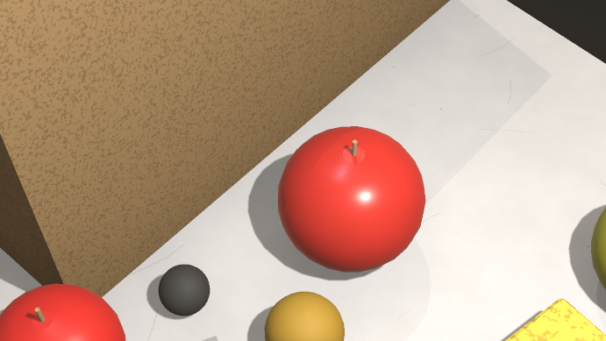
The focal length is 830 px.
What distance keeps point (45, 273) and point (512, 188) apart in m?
0.29

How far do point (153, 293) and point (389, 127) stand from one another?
19.7 cm

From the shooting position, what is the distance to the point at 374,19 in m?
0.57

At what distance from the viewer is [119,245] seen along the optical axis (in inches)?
18.31

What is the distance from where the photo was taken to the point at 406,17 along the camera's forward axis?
0.61 m

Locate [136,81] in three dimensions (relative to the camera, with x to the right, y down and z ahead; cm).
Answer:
(-8.2, -4.3, 40.4)

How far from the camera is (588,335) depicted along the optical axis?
0.43 meters

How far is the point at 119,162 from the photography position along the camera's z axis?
42.6cm

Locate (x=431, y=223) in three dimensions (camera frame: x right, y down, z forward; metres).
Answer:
(0.079, 0.033, 0.513)

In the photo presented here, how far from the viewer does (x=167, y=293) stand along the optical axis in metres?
0.45

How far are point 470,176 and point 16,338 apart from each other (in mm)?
296

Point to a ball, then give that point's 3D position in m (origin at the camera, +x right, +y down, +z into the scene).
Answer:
(304, 331), at (0.001, 0.082, 0.419)

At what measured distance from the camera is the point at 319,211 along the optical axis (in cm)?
43.9

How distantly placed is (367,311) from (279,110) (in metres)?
0.14

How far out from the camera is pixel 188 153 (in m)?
0.47
